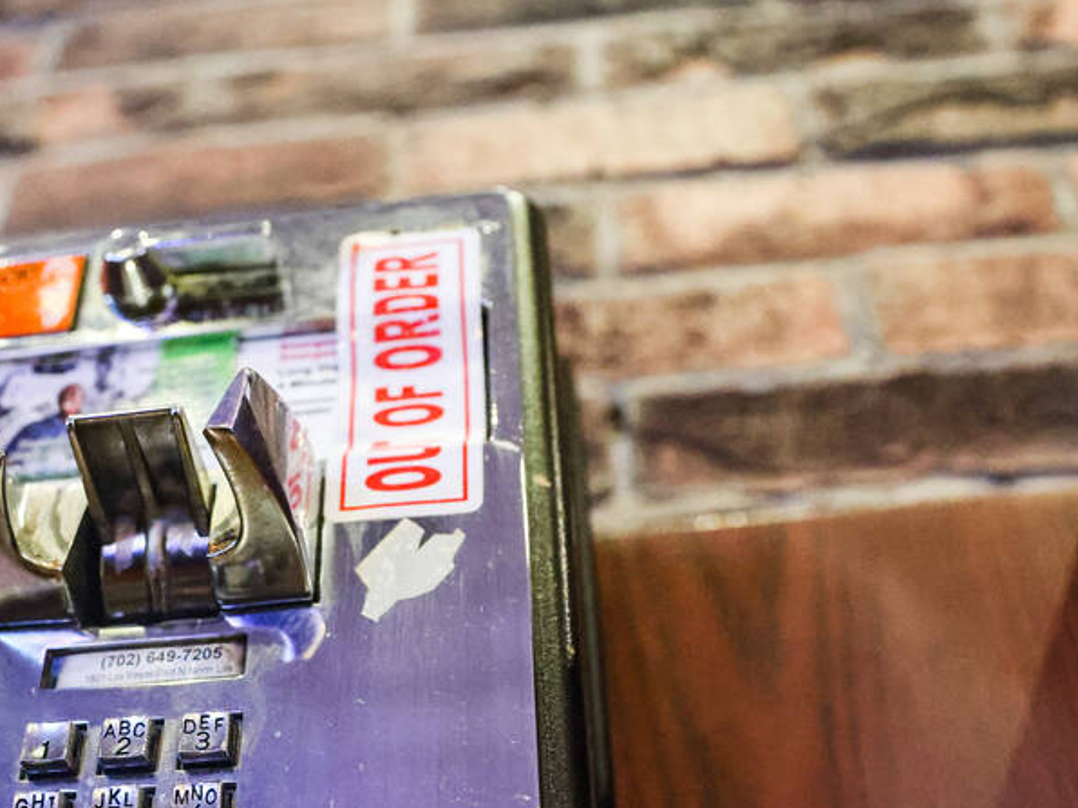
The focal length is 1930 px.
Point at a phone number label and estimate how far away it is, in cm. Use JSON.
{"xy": [147, 664], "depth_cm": 56.1}
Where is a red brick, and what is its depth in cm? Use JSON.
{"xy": [878, 429], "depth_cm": 75.2}
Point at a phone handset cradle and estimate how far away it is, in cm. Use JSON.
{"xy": [152, 516], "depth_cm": 56.9}
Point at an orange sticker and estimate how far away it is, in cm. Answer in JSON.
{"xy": [4, 299], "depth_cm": 66.0}
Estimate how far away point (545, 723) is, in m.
0.539
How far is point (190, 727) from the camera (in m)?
0.541
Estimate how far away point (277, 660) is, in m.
0.557
